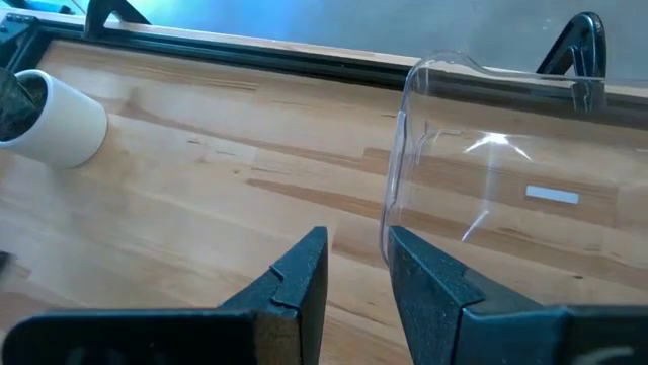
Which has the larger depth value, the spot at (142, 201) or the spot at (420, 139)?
The spot at (142, 201).
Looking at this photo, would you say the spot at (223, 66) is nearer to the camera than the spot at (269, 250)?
No.
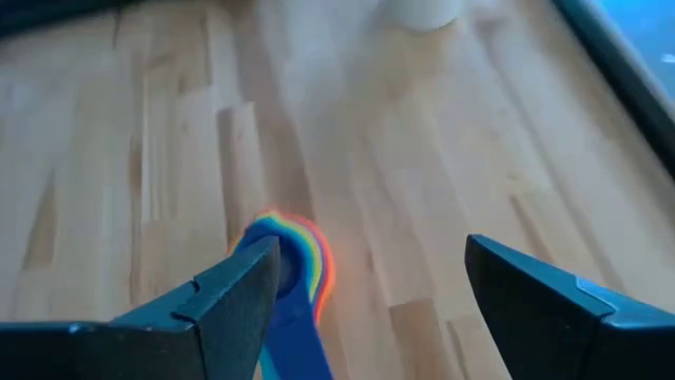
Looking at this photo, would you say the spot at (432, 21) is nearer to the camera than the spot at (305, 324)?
No.
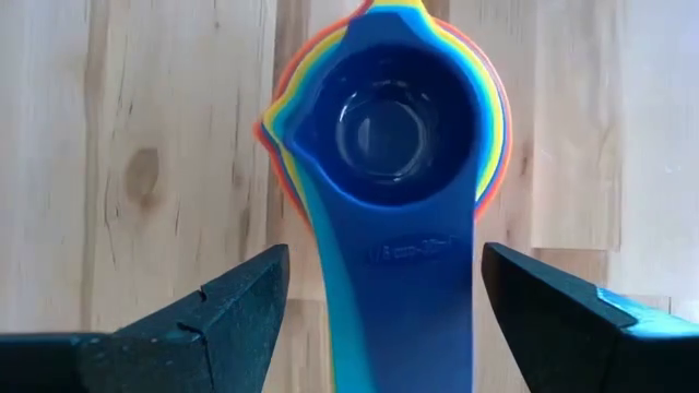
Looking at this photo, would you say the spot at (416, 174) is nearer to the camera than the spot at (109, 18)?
Yes.
